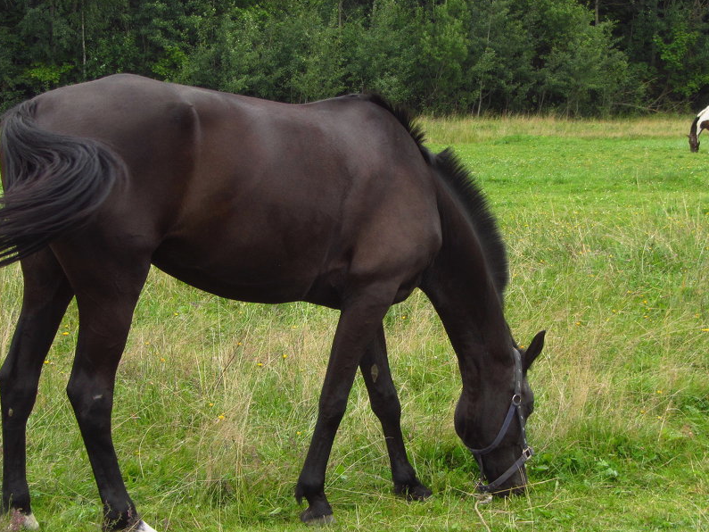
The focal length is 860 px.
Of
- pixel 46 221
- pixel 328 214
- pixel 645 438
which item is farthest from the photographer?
pixel 645 438

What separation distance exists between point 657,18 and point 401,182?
53.1 meters

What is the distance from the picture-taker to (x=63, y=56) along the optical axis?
1464 inches

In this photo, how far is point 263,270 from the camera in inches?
168

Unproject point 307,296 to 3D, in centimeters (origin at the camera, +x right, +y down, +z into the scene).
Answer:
(-25, 17, 464)

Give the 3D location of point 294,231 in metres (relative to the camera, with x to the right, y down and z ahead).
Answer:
(-0.29, -0.17, 4.23)

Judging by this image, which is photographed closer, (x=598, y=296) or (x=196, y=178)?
(x=196, y=178)

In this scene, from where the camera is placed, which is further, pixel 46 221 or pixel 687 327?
pixel 687 327

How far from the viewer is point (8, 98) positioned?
36.7m

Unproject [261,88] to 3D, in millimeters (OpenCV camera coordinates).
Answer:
(-3840, -7325, 35838)

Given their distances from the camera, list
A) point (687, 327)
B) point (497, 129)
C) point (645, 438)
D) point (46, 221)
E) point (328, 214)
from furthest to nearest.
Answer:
1. point (497, 129)
2. point (687, 327)
3. point (645, 438)
4. point (328, 214)
5. point (46, 221)

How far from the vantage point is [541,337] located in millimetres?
4823

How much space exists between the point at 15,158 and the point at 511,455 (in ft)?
9.87

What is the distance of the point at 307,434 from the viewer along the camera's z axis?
5.36m

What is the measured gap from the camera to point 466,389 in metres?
4.92

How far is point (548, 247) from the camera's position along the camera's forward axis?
31.6 feet

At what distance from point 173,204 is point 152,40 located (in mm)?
35769

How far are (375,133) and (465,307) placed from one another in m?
1.10

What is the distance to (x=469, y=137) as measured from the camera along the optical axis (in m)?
28.2

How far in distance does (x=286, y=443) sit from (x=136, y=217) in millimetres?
2002

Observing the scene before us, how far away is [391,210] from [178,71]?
116 feet

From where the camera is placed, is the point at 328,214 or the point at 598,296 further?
the point at 598,296

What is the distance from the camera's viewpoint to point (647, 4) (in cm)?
5251
